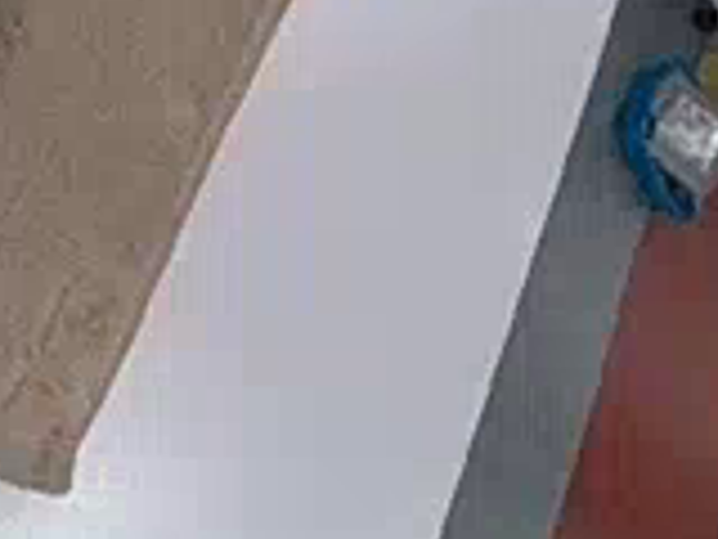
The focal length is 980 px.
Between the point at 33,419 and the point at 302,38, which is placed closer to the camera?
the point at 33,419

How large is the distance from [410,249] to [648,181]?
6.078 feet

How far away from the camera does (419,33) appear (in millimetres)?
415

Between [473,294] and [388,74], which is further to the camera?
[473,294]

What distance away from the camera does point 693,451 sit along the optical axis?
260.6 cm

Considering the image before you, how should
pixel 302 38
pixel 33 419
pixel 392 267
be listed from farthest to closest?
1. pixel 392 267
2. pixel 302 38
3. pixel 33 419

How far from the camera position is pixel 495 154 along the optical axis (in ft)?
1.519

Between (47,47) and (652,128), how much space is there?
1960 millimetres

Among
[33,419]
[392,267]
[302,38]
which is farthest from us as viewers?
[392,267]

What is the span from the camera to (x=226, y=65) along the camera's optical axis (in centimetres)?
33.1

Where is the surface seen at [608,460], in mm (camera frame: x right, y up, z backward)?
(535, -416, -2298)

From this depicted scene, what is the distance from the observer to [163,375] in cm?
34.1

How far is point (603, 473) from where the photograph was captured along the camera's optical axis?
2294mm

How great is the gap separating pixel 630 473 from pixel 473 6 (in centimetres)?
209.6

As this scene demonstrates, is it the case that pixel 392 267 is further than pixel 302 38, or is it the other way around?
pixel 392 267

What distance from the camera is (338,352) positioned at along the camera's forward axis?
0.406 metres

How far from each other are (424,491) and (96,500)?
175mm

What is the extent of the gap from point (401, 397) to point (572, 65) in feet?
0.619

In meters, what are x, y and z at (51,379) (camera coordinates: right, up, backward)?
(-0.096, -0.035, -0.297)

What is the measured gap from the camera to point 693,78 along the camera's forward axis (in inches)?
91.39

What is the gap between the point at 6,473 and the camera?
0.956 feet

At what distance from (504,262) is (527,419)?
1.603 m

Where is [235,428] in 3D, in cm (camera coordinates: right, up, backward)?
(-4.8, -6.0, -37.0)
